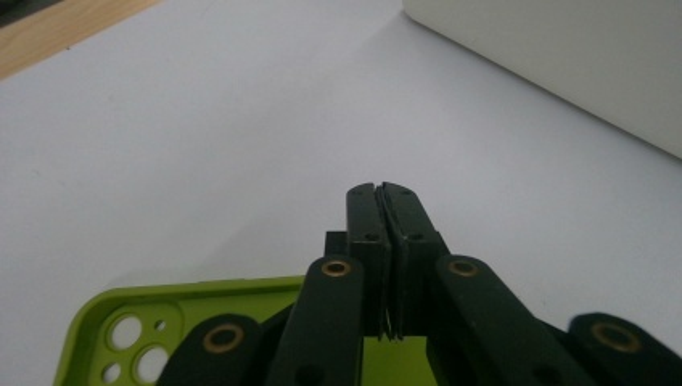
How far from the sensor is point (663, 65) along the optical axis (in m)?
0.151

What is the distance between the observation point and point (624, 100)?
0.563 ft

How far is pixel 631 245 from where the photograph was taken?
157mm

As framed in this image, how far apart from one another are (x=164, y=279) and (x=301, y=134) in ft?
0.319

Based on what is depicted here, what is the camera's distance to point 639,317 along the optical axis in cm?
14.2

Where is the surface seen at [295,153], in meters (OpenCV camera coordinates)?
(-0.025, -0.021, 0.185)

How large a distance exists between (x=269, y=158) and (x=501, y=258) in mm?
122

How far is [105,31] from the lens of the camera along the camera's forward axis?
0.237 m

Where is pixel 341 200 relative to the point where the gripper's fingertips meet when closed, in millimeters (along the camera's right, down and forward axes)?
(-9, -4, 58)

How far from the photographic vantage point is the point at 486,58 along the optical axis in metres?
0.212

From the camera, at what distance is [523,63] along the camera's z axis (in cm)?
19.5

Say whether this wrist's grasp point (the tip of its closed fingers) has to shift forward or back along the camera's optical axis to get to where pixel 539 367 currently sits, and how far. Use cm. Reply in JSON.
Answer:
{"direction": "back", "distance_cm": 7.0}

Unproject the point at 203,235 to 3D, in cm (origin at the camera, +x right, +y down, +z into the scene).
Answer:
(-6.5, 2.0, 16.3)

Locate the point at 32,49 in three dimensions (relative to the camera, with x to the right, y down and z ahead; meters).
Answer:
(-0.228, -0.106, 0.256)

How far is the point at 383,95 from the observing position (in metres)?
0.204

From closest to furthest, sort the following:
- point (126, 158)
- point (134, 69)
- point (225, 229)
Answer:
point (225, 229) → point (126, 158) → point (134, 69)

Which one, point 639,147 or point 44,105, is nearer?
point 639,147

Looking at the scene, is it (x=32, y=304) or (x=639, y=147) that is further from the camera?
(x=639, y=147)

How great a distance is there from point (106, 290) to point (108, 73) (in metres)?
0.146

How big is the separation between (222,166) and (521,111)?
6.59 inches

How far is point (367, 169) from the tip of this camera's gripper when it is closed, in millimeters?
69

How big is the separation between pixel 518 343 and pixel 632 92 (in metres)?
0.181

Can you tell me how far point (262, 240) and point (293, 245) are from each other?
0.015 meters

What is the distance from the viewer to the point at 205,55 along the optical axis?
0.732ft

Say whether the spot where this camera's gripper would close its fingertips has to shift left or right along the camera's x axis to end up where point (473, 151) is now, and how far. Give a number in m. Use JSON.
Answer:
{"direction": "right", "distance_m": 0.060}

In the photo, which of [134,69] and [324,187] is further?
[134,69]

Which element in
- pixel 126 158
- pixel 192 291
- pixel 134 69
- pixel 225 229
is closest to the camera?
pixel 192 291
